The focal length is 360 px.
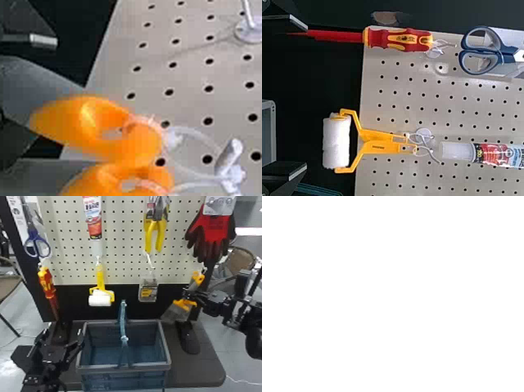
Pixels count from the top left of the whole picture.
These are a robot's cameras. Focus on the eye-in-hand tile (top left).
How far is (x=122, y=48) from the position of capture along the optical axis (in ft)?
1.022

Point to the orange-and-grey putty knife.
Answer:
(65, 119)

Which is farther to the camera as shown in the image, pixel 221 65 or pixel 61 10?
pixel 61 10

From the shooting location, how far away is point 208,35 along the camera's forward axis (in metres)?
0.291

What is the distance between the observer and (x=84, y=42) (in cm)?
36.2

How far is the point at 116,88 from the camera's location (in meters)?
0.280

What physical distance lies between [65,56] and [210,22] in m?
0.143

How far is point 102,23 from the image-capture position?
1.223 feet

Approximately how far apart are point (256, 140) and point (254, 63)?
0.229ft

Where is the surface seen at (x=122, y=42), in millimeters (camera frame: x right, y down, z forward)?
(-6, -49, 318)

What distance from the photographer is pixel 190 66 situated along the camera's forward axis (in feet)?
0.891

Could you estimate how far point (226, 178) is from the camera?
10.4cm

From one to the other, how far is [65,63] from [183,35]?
0.117 meters

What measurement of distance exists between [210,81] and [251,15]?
0.085 metres

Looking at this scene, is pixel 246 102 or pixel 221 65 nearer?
pixel 246 102

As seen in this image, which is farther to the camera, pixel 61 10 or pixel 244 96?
pixel 61 10

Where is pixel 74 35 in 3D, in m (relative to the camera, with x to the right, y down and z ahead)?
(-0.055, -0.065, 0.379)

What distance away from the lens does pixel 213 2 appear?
12.72 inches
